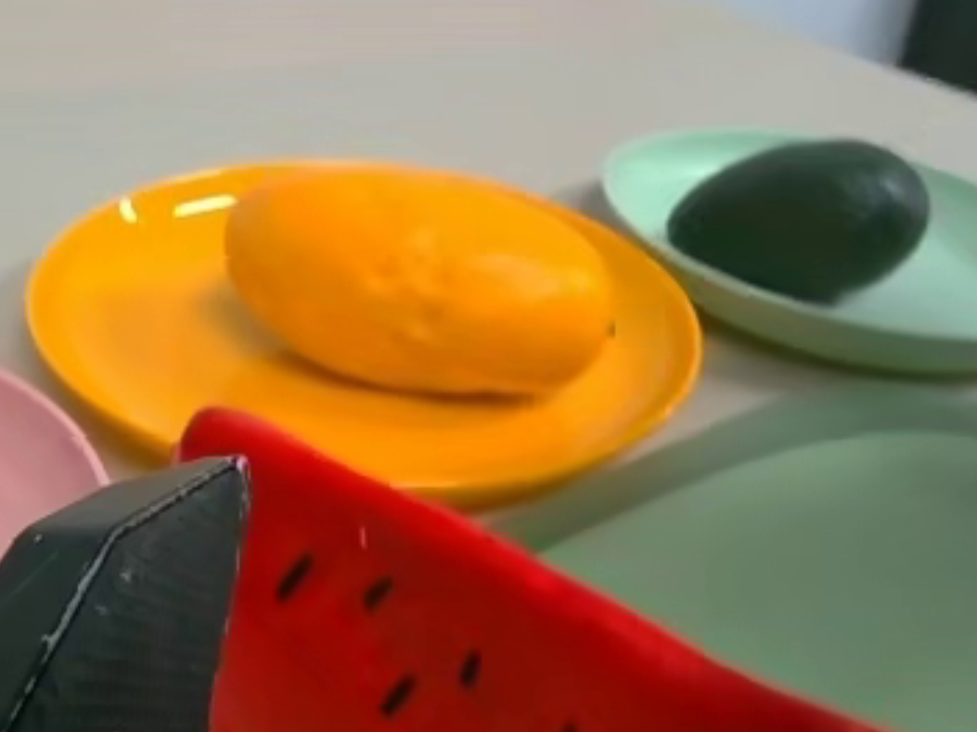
(1) Can u tell how long the yellow oval fruit at column 404, row 279 is
A rough figure will do. Use a full sentence.
Solution: The true length of the yellow oval fruit at column 404, row 279, not its pixel size, is 10 centimetres.
(2) More than 10 centimetres wide: is that true of the yellow oval fruit at column 404, row 279?
Solution: Nope
(3) Okay, the dark green avocado at column 808, row 224 versus the yellow oval fruit at column 404, row 279: which one's closer to the camera? Use a full sentence.
Solution: Between the dark green avocado at column 808, row 224 and the yellow oval fruit at column 404, row 279, the lens is nearest to the yellow oval fruit.
